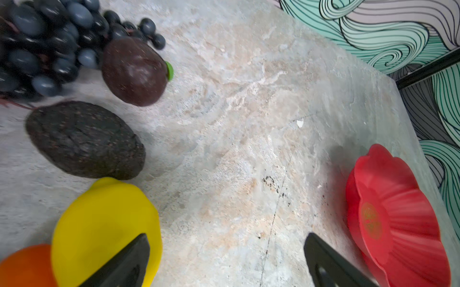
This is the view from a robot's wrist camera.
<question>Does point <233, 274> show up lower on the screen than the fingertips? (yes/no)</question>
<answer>Yes.</answer>
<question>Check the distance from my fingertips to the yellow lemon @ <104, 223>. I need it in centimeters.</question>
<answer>8.0 cm.</answer>
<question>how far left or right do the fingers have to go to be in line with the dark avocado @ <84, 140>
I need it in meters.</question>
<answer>Left: 0.101 m.</answer>
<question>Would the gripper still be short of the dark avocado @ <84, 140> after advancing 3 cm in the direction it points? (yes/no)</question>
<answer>Yes.</answer>
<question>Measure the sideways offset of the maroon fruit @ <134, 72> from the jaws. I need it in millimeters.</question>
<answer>Left: 83 mm.</answer>
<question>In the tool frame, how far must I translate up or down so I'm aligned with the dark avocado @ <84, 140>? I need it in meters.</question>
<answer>Up: 0.040 m.</answer>
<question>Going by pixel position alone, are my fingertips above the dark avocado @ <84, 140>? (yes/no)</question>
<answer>No.</answer>
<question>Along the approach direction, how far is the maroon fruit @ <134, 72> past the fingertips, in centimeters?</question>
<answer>10.2 cm.</answer>
